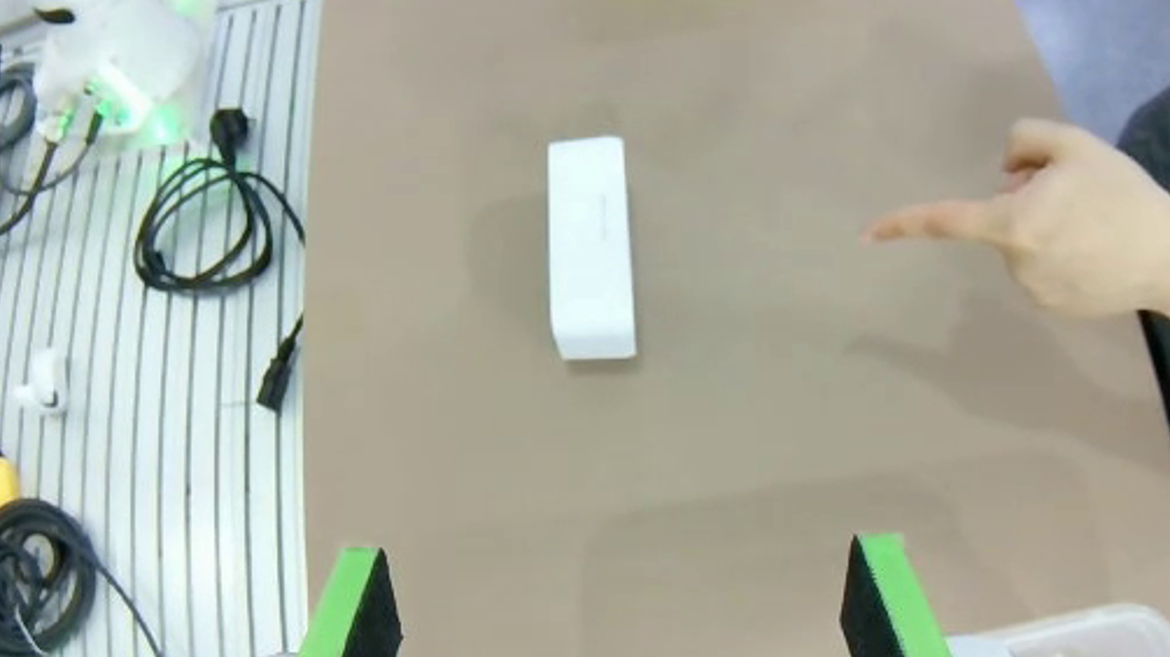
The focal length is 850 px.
Input: Tell me the width of the bare white block clock located at x=590, y=248 in the real world. Measure in inches.
Output: 1.9 inches
Input: How long would the bare white block clock located at x=590, y=248 be if I held it up to a ruler? Measure in inches.
Output: 5.5 inches
Input: What distance separates the bare white block clock located at x=590, y=248 from the camera? Measure in inches.
Output: 19.8 inches
